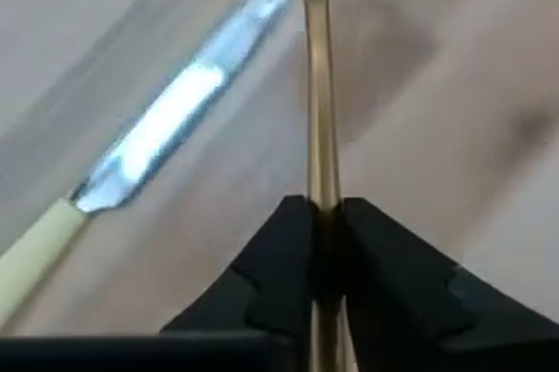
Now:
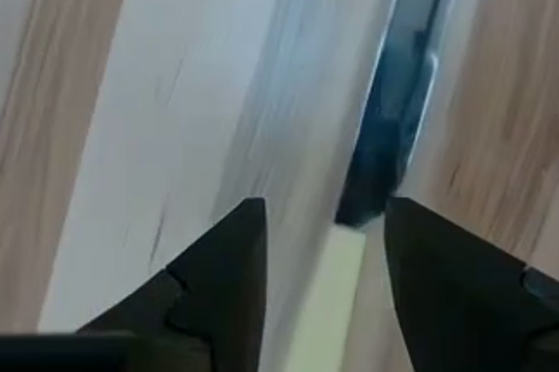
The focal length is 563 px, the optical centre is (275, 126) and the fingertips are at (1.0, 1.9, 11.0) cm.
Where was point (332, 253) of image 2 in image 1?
[50, 216]
